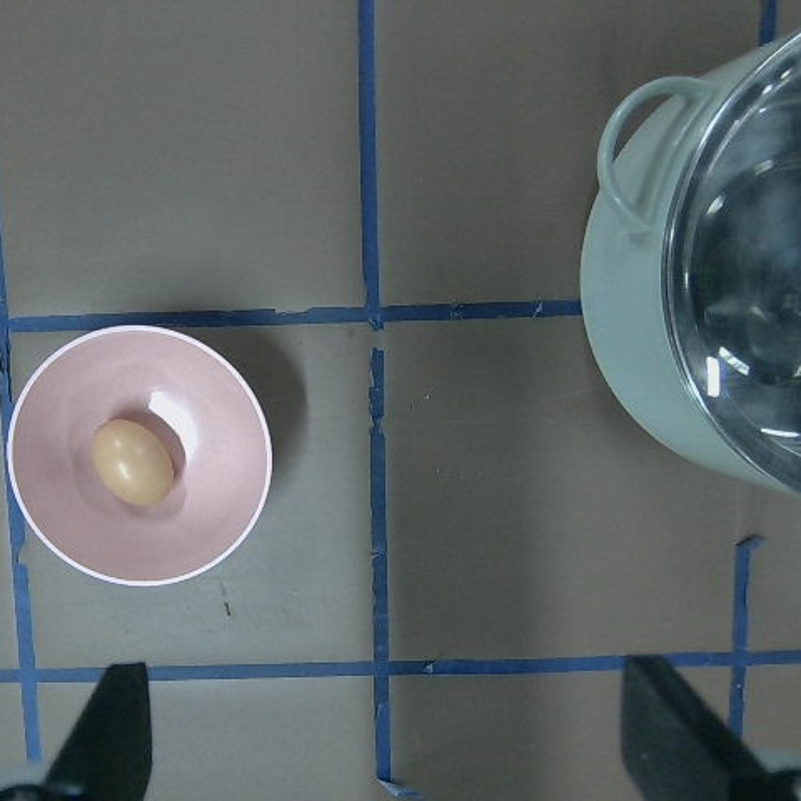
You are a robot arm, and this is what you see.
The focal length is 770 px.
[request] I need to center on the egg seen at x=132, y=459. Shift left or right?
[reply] Left for the egg seen at x=132, y=459.
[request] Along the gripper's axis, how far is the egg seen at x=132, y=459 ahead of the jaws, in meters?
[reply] 0.316 m along the approach axis.
